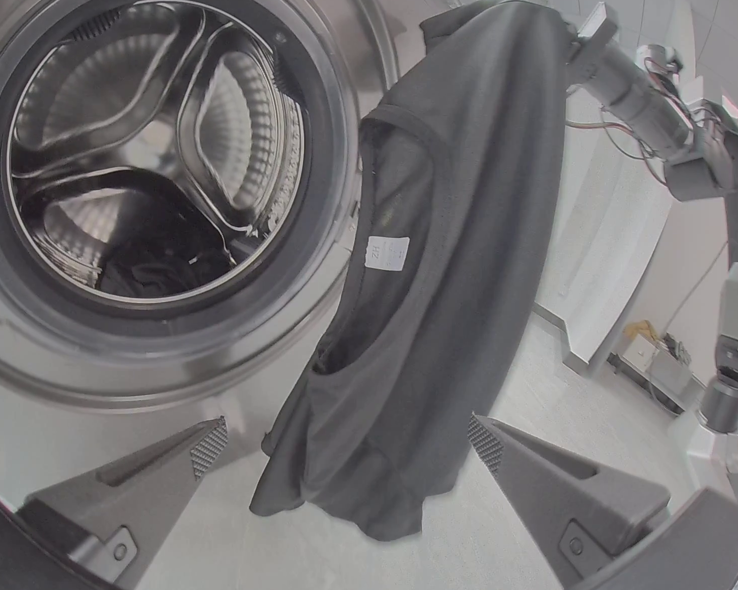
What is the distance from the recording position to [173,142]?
0.991 feet

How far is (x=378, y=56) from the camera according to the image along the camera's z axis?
195mm

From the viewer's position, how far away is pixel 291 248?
0.282 meters

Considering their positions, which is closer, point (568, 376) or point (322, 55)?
point (322, 55)

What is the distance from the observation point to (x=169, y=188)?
0.346 m

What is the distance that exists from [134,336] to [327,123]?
0.861 feet

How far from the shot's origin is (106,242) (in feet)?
1.003

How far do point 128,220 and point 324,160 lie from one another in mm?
369

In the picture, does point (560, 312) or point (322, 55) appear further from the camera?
point (560, 312)

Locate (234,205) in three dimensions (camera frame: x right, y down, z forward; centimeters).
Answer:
(-26.6, -17.9, 46.3)

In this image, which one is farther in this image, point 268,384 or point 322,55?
point 268,384

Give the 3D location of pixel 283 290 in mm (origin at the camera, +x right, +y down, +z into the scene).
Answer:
(-91, -4, 270)

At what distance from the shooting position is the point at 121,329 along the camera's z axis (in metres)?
0.173

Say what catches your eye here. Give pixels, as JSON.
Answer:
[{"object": "small white label", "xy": [387, 253]}]

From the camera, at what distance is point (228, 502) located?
0.321m

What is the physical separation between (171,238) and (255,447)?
1.362 ft

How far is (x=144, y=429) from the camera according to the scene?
0.678 ft

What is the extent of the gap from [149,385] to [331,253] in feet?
0.789
